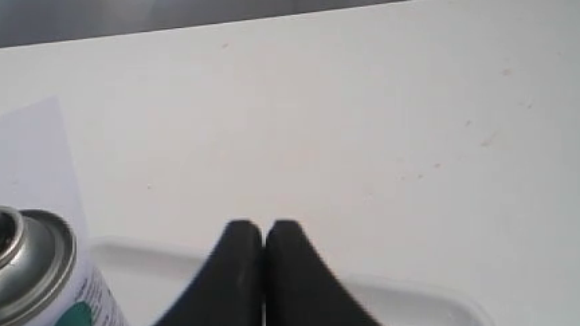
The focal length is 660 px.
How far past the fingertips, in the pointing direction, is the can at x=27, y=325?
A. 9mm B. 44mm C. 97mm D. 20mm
C. 97mm

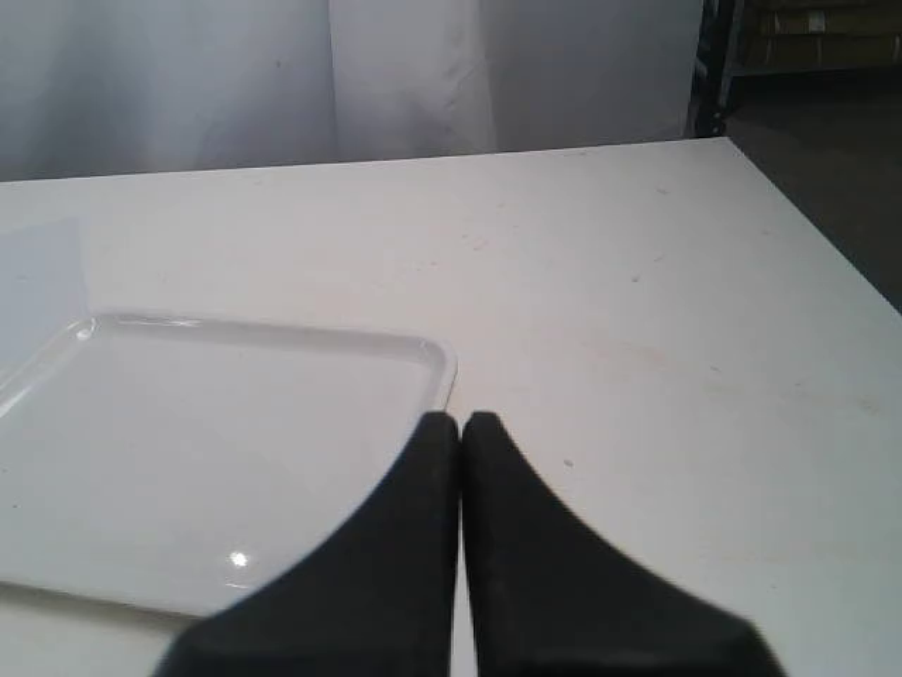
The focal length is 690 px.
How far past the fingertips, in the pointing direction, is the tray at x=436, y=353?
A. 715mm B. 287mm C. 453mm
B. 287mm

